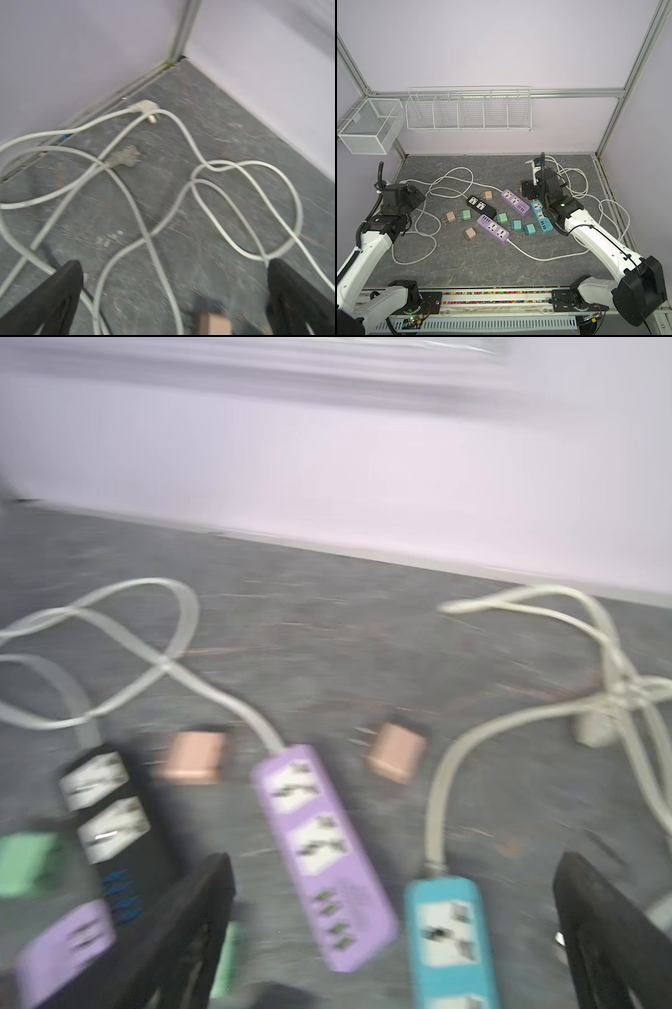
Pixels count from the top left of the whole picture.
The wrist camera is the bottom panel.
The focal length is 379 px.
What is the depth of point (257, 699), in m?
0.402
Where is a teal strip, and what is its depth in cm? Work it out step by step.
Pixel: (449, 931)
Edge pixels: (408, 950), (488, 940)
Size in pixels = √((488 - 408)² + (950 - 940)²) = 81 px
Real size ≈ 5.5 cm
Distance = focal length × real size / size in pixels = 379 × 5.5 / 81 = 25.7 cm
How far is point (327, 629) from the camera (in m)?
0.454
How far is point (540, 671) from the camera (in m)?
0.420
